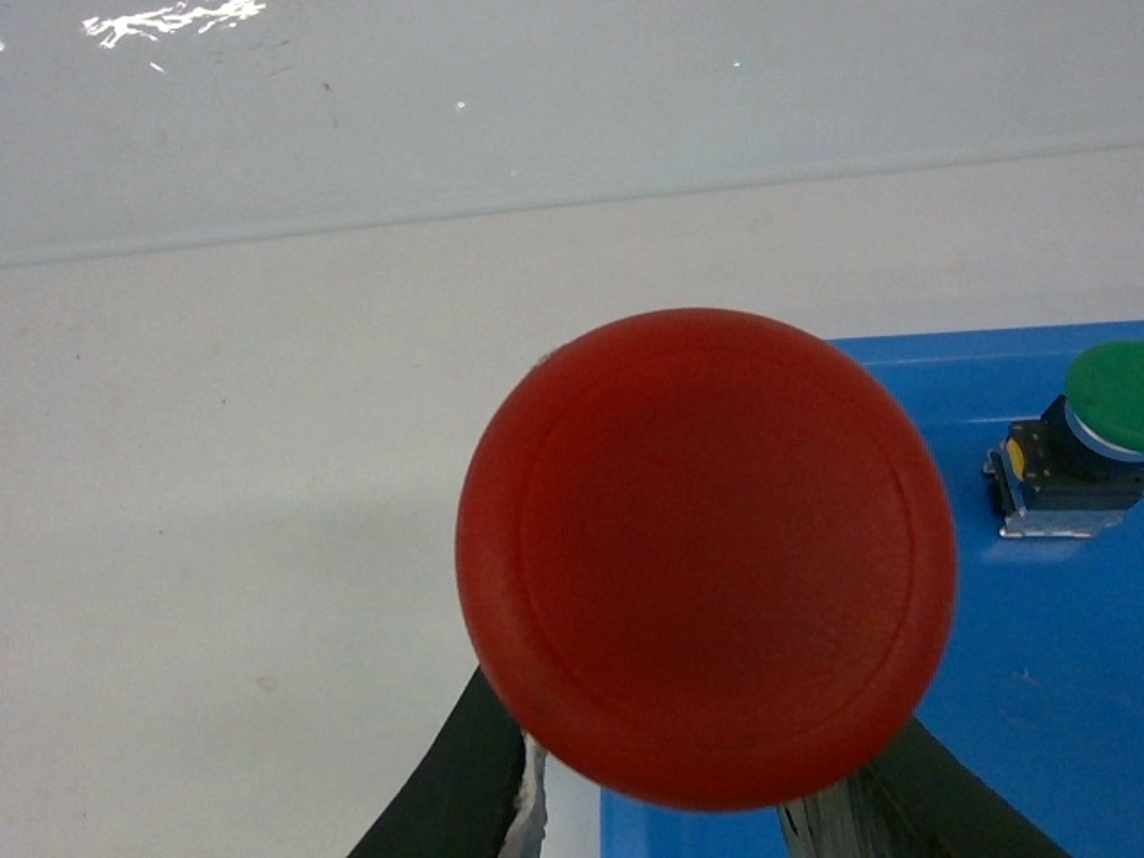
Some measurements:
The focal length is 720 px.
How wide is the round red plastic push-button, so I know how far to open the claw?
[A] 9.3 centimetres
[B] 4.3 centimetres
B
please estimate depth for the round red plastic push-button
[A] 3.3 centimetres
[B] 1.8 centimetres
[C] 6.0 centimetres
C
